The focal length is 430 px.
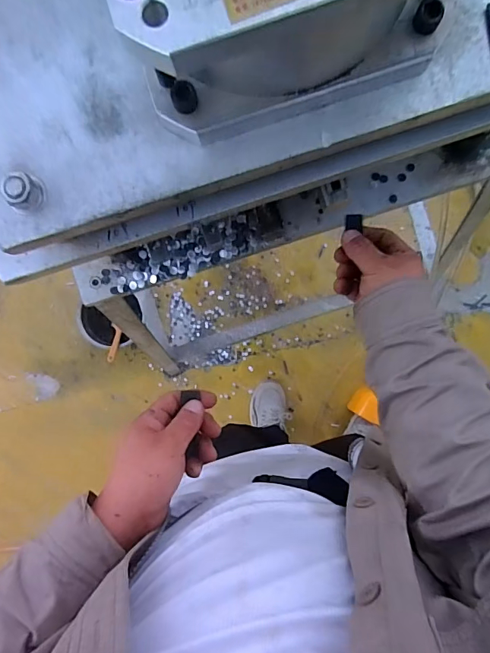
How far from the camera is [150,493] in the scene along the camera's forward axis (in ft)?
1.142

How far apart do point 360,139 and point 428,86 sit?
5.9 cm

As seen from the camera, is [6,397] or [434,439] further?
[6,397]

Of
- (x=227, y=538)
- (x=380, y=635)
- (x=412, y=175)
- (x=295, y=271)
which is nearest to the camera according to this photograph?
(x=380, y=635)

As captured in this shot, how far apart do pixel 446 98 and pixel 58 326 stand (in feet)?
4.289

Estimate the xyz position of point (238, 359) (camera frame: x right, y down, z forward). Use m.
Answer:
(-0.019, 0.107, 1.357)

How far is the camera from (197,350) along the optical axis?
3.960ft

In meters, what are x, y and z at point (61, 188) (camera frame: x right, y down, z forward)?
(-0.140, -0.105, 0.340)

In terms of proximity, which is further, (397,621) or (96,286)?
(96,286)

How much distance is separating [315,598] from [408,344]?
23.3 cm

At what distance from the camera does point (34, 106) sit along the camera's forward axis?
341mm

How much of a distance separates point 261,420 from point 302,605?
3.404 feet

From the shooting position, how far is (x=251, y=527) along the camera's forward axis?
0.320 m

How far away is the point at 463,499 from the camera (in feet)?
1.019

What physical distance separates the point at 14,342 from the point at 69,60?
1.257m

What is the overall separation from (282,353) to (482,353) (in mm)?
630

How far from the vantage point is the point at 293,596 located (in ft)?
0.847

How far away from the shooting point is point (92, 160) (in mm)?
336

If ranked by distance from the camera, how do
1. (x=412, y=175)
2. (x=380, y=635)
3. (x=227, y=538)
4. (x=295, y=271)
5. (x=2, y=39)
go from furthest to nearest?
(x=295, y=271) > (x=412, y=175) > (x=2, y=39) > (x=227, y=538) > (x=380, y=635)

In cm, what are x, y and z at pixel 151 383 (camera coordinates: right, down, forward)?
(-30.1, 18.7, 138.2)

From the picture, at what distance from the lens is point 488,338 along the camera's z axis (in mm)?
1328

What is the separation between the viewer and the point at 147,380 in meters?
1.382

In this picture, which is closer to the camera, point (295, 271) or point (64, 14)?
point (64, 14)
